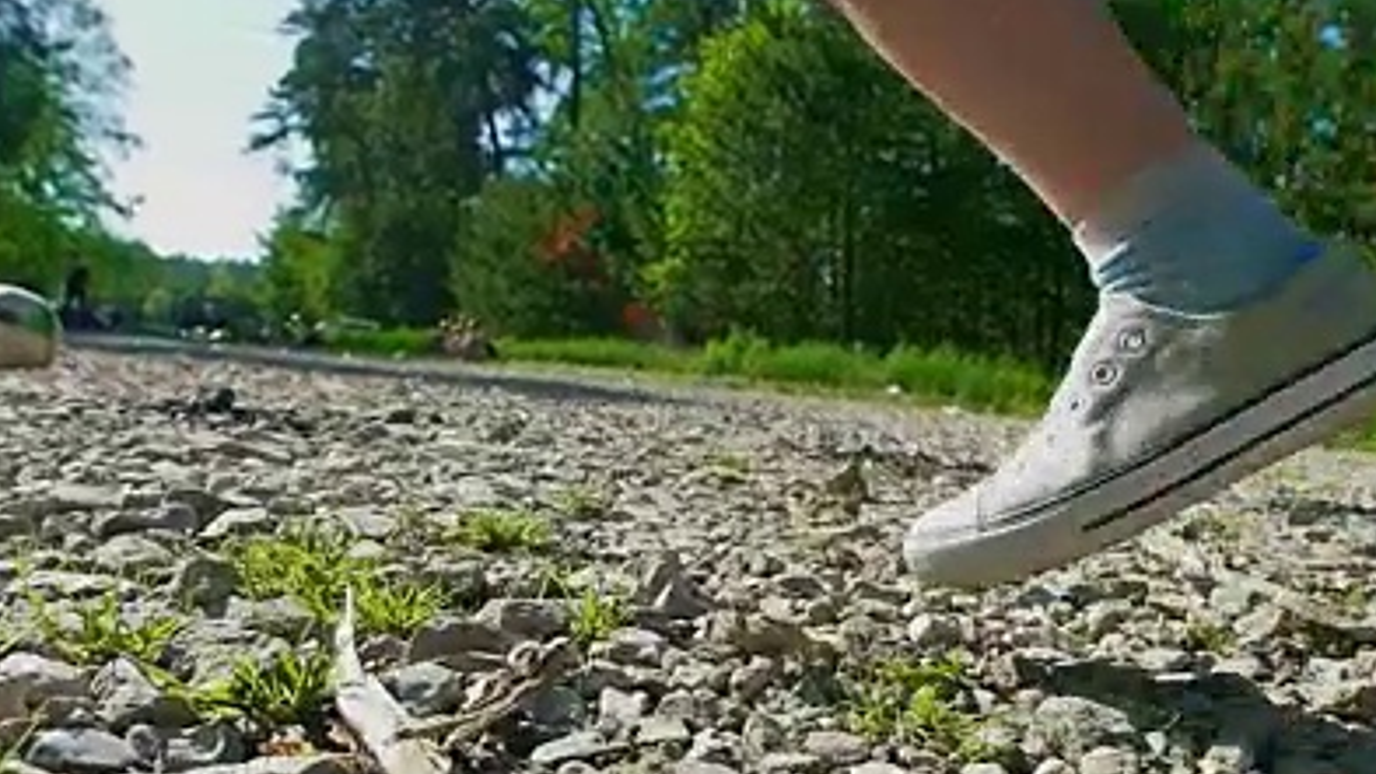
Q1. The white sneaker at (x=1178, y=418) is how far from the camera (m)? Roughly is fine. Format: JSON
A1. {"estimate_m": 0.78}

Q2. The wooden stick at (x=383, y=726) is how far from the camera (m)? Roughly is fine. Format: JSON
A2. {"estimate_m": 0.69}

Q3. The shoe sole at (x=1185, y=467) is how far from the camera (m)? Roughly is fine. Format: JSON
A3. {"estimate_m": 0.78}

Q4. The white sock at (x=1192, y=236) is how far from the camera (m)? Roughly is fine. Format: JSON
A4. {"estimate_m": 0.79}

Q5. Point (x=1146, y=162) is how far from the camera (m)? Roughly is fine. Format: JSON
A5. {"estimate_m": 0.79}

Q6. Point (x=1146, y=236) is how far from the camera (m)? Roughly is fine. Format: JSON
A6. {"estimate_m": 0.79}

